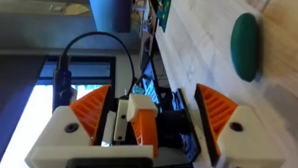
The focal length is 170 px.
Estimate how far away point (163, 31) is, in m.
0.73
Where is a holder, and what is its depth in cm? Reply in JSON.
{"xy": [139, 106], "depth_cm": 22.2}
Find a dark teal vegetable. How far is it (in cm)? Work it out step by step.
Location: (246, 46)
Opposite edges: (244, 13), (244, 80)
Size in pixels = 80 - 13 = 67 px
Actual size ~ 9.0 cm
Distance = focal length * actual size / size in pixels = 170 * 9.0 / 67 = 22.8 cm
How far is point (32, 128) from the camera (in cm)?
258.9
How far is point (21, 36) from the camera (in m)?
3.18
